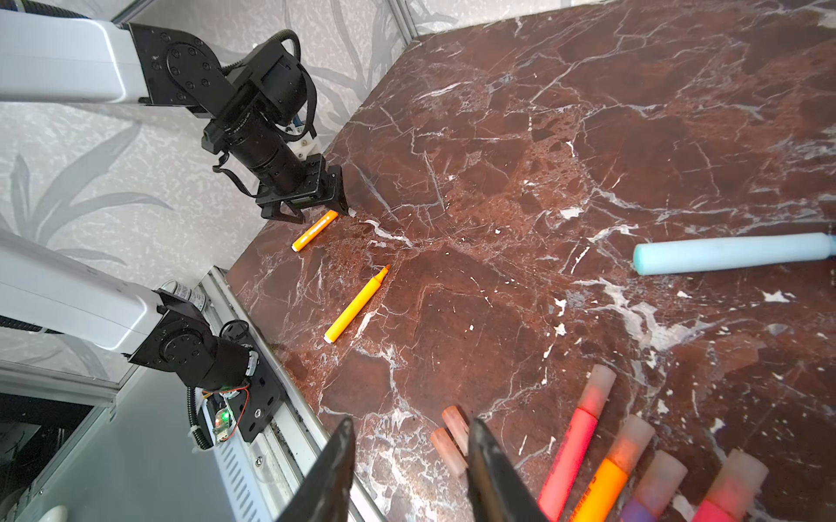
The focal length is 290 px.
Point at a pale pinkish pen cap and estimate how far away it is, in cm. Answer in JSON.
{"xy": [602, 377], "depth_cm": 22.8}
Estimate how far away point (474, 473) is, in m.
0.083
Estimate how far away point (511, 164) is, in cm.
39.0
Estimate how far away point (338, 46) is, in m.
0.680
